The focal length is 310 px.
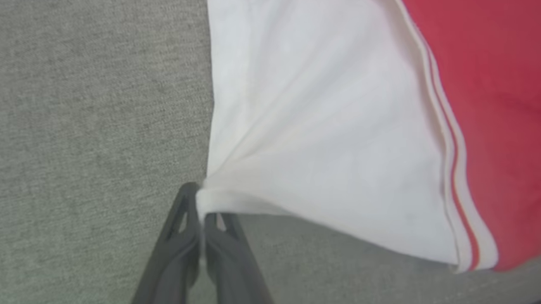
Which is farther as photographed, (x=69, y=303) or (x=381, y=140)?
(x=381, y=140)

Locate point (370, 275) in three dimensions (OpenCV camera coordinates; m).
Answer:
(0.040, 0.050, 0.131)

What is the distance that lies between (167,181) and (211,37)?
7.0cm

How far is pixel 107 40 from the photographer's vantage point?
137 mm

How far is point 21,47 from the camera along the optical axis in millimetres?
131

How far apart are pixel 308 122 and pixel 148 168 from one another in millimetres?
70

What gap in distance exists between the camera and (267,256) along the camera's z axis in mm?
125

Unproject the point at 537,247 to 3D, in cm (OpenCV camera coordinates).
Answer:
(11.3, 4.1, 14.4)

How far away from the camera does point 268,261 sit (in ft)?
0.409

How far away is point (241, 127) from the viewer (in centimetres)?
13.4

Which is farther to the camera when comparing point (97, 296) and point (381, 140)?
point (381, 140)

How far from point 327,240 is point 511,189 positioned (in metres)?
0.083

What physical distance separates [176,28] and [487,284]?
0.175m

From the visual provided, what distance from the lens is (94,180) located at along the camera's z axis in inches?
4.71

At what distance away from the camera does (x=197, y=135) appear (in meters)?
0.131

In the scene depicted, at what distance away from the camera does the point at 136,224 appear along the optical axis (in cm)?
11.8

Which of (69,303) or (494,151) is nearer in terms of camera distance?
(69,303)

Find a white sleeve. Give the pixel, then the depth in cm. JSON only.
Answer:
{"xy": [315, 127], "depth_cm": 13.8}
